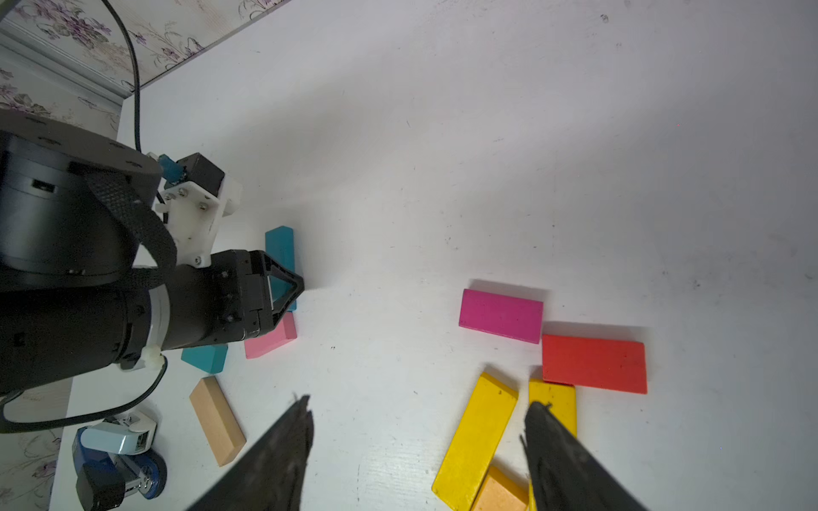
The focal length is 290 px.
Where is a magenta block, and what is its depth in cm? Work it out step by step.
Position in the image: (498, 314)
Opposite edges: (461, 309), (541, 323)
Size in the image = sqrt((541 - 461)**2 + (323 - 309)**2) = 81 px
Actual size ~ 5.8 cm
Distance = focal length * actual size / size in the image = 290 * 5.8 / 81 = 20.8 cm
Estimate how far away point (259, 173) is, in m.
0.37
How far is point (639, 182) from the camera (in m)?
0.21
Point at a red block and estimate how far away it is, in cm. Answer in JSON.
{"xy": [586, 363], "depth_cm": 19.5}
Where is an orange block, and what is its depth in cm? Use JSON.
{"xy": [501, 495], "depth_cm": 19.9}
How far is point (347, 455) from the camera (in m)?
0.26
